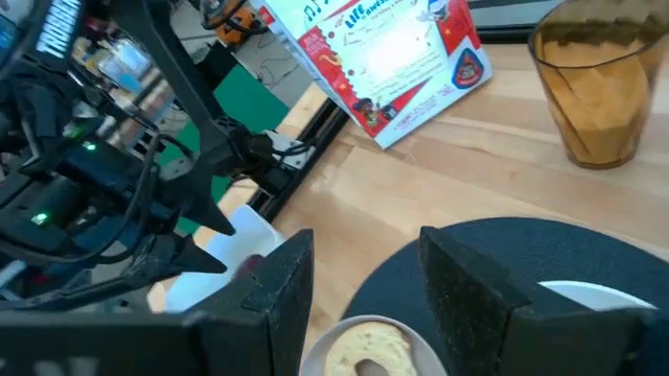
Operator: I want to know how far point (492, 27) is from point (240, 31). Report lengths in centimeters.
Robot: 390.3 centimeters
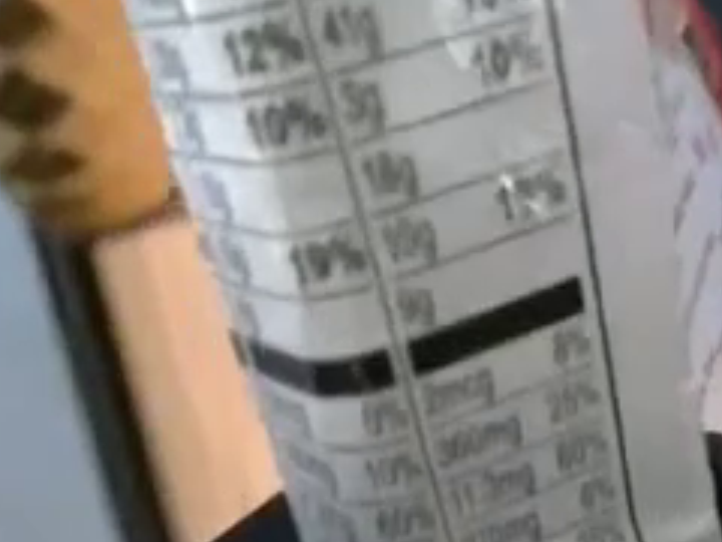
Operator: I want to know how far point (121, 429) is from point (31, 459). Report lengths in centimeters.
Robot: 129.6 centimeters
